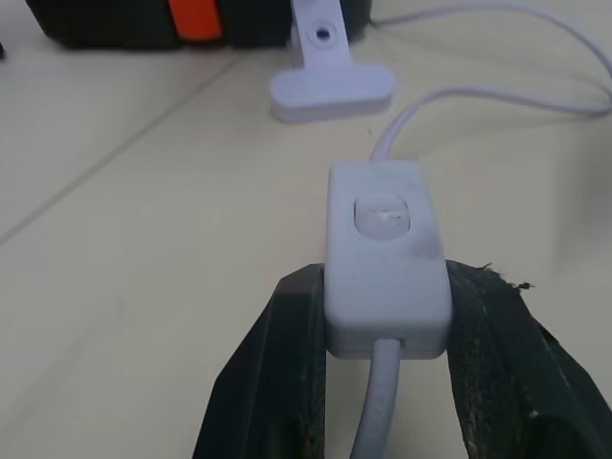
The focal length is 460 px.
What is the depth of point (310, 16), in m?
0.277
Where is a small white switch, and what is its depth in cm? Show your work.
Position in the image: (382, 216)
Edges: (355, 217), (409, 217)
Size in the image = 409 - 355 = 54 px
True size ≈ 1.2 cm
Depth = focal length · true size / size in the image = 460 · 1.2 / 54 = 10.2 cm
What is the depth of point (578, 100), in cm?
27.4
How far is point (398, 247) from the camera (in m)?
0.090
